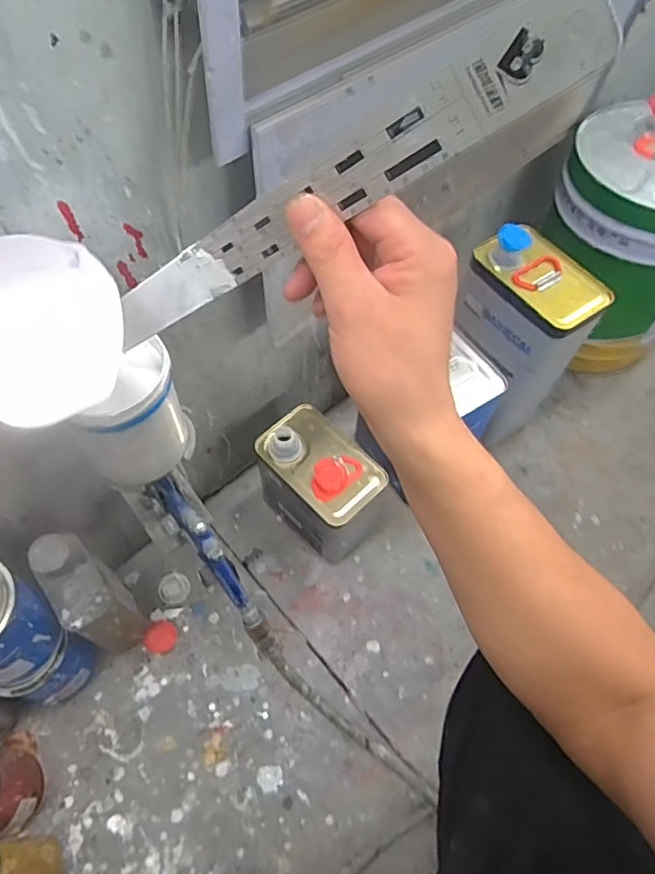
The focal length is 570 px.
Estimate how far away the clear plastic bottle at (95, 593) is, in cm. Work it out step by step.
Endpoints: (32, 542), (136, 646)
Physical size ≈ 18.6 cm
Size in pixels = √((136 - 32)² + (646 - 542)²) = 147 px
Distance = focal length · physical size / size in pixels = 570 · 18.6 / 147 = 72.1 cm
